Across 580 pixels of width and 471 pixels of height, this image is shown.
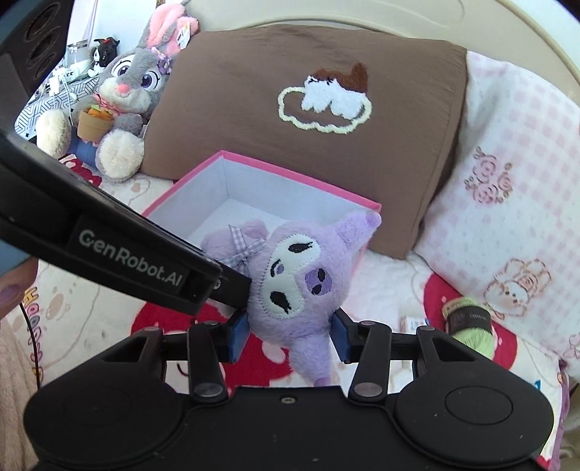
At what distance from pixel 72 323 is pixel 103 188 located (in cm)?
35.5

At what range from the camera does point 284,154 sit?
40.8cm

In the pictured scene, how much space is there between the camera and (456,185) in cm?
33.7

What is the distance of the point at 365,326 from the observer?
96 millimetres

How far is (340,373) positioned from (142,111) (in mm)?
709

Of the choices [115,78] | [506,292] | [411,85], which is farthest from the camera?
[115,78]

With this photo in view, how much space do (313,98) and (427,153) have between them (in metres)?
0.18

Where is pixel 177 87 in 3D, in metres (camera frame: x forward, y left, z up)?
(0.482, 0.243, 0.363)

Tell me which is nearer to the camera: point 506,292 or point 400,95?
point 400,95

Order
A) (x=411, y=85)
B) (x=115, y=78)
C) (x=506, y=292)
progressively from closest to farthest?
(x=411, y=85) < (x=506, y=292) < (x=115, y=78)

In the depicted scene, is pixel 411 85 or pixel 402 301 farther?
pixel 402 301

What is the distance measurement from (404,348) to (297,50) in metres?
0.47

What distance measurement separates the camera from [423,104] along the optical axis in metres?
0.29

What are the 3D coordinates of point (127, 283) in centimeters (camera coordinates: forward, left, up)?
(5.7, 3.9, -0.8)

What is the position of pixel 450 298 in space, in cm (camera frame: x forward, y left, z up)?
(39.2, -27.5, -8.0)

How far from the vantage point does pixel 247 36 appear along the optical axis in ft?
1.35

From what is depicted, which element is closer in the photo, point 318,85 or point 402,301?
point 318,85

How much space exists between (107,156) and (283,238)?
0.56m

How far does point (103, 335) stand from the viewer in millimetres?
315

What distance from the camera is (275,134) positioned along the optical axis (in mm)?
404

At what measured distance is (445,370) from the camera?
0.186 ft

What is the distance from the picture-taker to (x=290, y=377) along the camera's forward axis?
31.7cm

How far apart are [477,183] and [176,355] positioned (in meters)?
0.40
